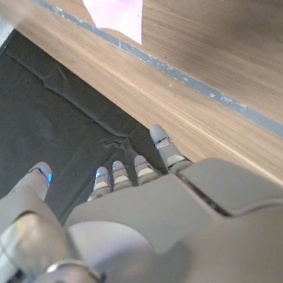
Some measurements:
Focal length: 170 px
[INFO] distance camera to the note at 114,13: 22.9 cm.
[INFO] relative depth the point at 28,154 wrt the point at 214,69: 28.6 cm.
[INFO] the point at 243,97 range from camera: 22.4 cm.
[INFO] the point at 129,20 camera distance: 22.6 cm.
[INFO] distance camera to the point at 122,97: 45.5 cm.
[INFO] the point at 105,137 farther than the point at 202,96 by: 22.8 cm.
